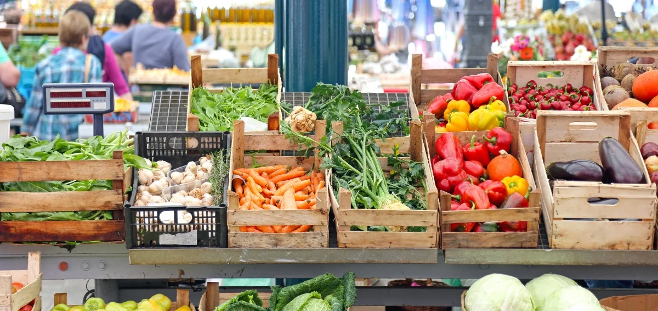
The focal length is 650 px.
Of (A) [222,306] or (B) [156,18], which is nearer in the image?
(A) [222,306]

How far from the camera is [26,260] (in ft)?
8.74

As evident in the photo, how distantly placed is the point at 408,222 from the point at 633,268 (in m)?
1.00

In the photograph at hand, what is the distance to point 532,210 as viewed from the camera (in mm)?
2488

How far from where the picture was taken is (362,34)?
981 centimetres

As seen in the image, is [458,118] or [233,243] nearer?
[233,243]

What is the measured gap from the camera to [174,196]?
2.70 meters

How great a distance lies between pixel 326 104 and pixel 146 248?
4.12 ft

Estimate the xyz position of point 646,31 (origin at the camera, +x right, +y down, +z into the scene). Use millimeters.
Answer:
(4202, -1638, 8633)

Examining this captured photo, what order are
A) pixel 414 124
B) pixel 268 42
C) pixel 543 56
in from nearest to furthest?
1. pixel 414 124
2. pixel 543 56
3. pixel 268 42

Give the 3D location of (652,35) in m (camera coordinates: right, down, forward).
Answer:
(4.16, -1.54, 8.38)

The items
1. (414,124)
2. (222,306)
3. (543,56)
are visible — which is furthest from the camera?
(543,56)

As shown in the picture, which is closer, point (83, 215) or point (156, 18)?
point (83, 215)

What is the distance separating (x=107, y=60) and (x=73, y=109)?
3.68 meters

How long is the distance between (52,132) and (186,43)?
4303 mm

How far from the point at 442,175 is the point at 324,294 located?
2.40ft

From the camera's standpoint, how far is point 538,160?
2.77m

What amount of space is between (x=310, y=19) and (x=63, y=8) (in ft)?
22.4

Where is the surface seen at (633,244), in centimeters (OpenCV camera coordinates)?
(118, 35, 254)

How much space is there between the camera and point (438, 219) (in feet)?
8.29

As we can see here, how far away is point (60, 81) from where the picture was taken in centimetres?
594

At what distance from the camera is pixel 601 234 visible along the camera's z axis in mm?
2527

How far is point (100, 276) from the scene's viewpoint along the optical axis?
104 inches
